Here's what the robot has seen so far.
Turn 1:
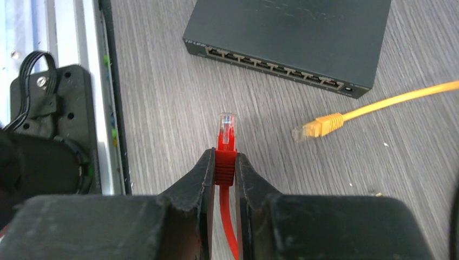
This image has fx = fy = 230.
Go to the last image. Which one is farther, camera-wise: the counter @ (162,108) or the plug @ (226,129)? The counter
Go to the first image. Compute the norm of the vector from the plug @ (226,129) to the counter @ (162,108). 0.101m
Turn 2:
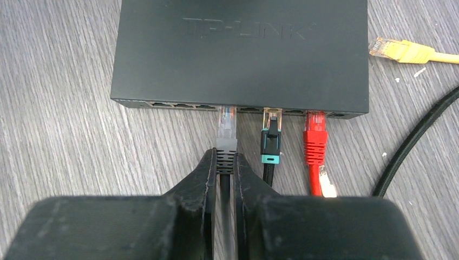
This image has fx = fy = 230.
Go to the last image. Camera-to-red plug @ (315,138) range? 0.151m
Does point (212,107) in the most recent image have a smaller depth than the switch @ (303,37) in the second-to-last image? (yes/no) Yes
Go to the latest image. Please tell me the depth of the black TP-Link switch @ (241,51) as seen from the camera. 0.143m
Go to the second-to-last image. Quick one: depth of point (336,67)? 0.184m
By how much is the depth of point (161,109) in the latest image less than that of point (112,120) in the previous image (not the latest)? 0.051m
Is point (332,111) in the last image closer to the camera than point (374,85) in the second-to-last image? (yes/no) Yes
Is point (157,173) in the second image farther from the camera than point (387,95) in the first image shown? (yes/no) No
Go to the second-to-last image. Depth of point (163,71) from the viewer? 0.219m
